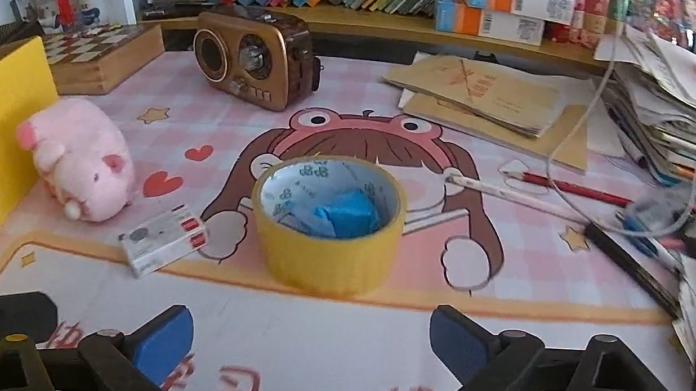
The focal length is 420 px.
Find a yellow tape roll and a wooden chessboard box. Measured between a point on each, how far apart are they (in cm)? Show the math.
Yellow tape roll: pixel (326, 267), depth ≈ 22.8 cm
Wooden chessboard box: pixel (92, 61), depth ≈ 43.9 cm
Offset across the image ≈ 34.5 cm
Depth offset = 43.9 - 22.8 = 21.1 cm
Straight-line distance = √(offset across the image² + depth offset²) = √(34.5² + 21.1²) = 40.4 cm
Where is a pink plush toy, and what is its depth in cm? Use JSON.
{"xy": [82, 158], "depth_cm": 26.3}
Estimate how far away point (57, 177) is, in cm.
26.4
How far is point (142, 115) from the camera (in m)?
0.42
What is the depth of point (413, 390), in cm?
19.5
